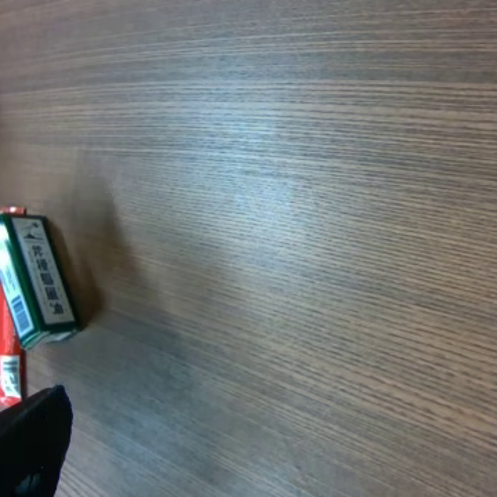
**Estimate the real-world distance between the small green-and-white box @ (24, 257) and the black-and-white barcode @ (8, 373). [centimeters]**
10.3 cm.

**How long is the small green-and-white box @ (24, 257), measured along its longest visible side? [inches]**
3.7 in.

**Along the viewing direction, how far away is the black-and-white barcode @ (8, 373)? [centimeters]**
34.1 cm.

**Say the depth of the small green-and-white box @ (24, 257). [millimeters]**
304 mm.

